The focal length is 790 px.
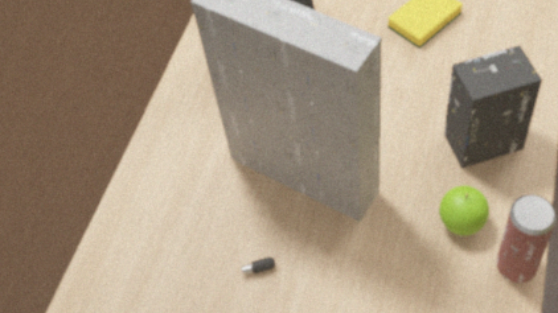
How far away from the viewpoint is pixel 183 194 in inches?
43.42

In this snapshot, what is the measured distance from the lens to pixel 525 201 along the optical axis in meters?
0.891

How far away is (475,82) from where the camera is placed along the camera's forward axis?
3.180 feet

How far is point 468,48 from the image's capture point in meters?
1.203

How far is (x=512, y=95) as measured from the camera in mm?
971

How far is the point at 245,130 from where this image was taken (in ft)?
3.397

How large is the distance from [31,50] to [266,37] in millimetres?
1794

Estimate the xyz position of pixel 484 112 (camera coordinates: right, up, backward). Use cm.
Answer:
(26.0, 5.5, -98.4)

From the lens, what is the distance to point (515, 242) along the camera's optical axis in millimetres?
903

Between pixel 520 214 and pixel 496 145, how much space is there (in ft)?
0.638

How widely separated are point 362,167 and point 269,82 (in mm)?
156

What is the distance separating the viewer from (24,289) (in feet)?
6.617

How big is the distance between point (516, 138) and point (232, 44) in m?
0.422

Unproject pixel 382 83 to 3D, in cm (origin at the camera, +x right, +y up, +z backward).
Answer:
(15.6, 10.9, -117.9)
